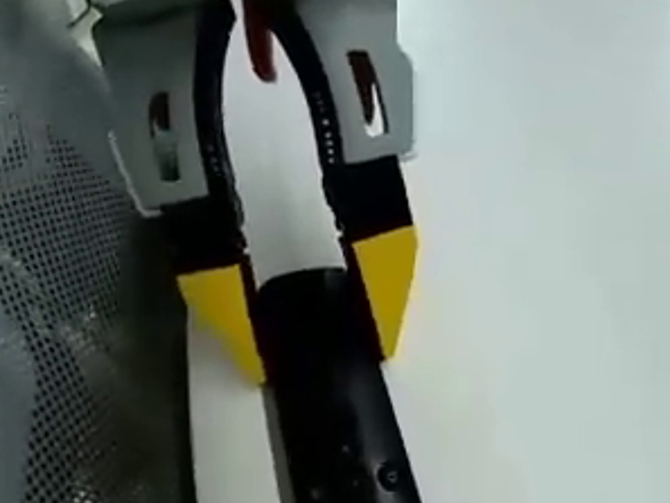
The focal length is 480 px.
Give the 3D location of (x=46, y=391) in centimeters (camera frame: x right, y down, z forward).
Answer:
(-10.4, 4.3, 14.2)

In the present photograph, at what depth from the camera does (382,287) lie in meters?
0.161

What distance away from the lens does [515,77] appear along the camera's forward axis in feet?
1.034

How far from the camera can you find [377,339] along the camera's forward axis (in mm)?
172

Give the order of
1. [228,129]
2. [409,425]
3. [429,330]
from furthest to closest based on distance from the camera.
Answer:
[228,129], [429,330], [409,425]

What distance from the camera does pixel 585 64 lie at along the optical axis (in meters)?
0.335

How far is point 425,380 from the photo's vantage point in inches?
6.65

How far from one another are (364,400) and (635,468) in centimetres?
10.4

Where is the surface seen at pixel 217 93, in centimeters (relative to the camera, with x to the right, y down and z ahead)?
(-4.0, -5.5, 15.3)

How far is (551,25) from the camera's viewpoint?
39.2cm

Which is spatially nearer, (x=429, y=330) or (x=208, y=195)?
(x=208, y=195)

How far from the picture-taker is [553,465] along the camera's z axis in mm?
141

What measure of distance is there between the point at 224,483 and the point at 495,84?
29.5cm

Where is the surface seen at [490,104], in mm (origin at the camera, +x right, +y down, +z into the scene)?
(97, -99, 289)

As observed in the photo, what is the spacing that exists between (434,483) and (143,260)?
15.9 centimetres

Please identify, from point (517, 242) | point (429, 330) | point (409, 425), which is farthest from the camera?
point (517, 242)

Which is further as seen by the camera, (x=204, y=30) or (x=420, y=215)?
(x=420, y=215)

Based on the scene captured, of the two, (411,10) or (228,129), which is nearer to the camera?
(228,129)

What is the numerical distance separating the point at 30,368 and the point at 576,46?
1.462ft

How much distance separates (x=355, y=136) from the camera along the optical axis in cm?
15.0

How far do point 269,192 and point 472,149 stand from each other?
0.113m

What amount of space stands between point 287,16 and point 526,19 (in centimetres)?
35.9

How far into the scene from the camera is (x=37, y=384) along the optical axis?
0.140 metres
